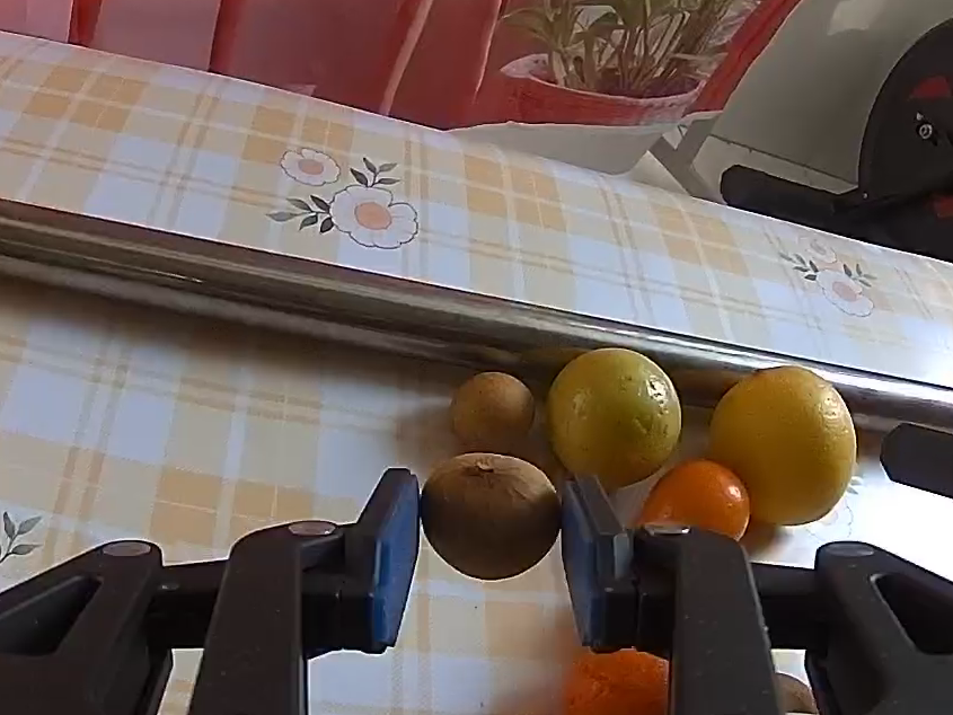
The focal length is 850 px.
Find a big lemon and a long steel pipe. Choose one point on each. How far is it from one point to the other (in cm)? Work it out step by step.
Big lemon: pixel (785, 435), depth ≈ 28.1 cm
Long steel pipe: pixel (209, 277), depth ≈ 27.3 cm
Offset in the image plane ≈ 20.6 cm
Depth offset = 28.1 - 27.3 = 0.8 cm
Straight-line distance = √(offset in the image plane² + depth offset²) = √(20.6² + 0.8²) = 20.6 cm
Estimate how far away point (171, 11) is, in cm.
63.8
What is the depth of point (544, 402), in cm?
31.3
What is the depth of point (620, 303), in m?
0.373
